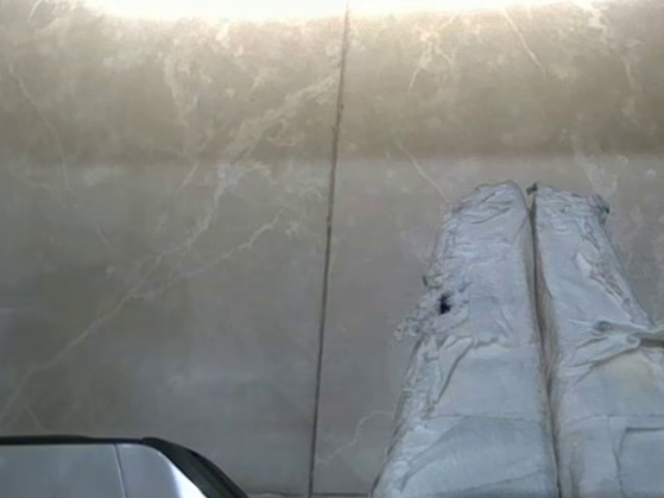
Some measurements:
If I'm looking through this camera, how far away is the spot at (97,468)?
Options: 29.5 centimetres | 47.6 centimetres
47.6 centimetres
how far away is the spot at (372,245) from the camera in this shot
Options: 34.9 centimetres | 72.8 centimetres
72.8 centimetres
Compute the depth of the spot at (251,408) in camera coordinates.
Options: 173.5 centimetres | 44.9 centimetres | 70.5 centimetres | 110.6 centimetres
70.5 centimetres
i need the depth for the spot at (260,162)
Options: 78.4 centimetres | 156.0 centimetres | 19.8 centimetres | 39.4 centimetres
78.4 centimetres
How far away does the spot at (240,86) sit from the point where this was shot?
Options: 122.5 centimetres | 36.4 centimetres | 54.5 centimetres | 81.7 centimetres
81.7 centimetres
